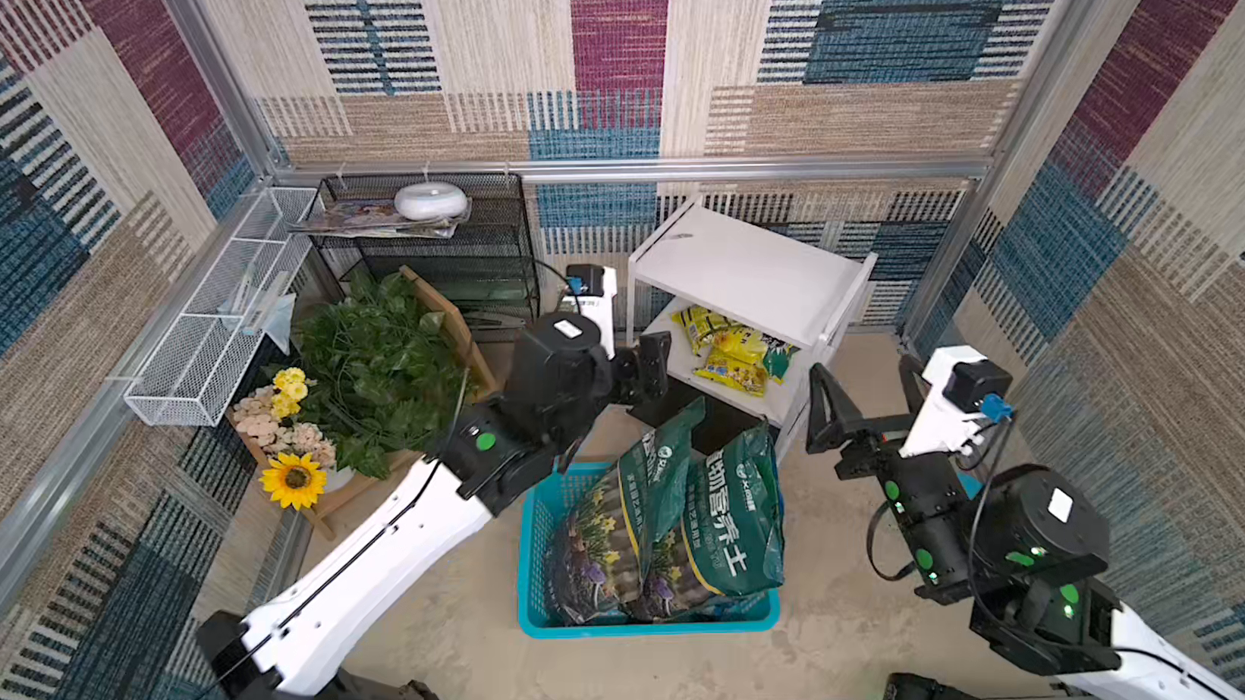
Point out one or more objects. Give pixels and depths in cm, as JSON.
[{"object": "green leafy plant", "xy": [379, 365], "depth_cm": 85.8}, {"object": "magazine on black shelf", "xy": [374, 219], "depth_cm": 90.6}, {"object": "black wire shelf", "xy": [468, 236], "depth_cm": 86.0}, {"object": "white round device", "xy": [419, 199], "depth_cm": 90.5}]
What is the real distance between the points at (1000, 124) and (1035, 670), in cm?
86.3
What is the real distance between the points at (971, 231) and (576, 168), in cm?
72.1
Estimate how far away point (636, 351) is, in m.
0.558
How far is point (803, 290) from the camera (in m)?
0.803
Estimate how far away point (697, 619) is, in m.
0.851
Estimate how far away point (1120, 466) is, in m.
0.755
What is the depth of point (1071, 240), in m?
0.822
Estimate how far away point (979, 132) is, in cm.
93.3
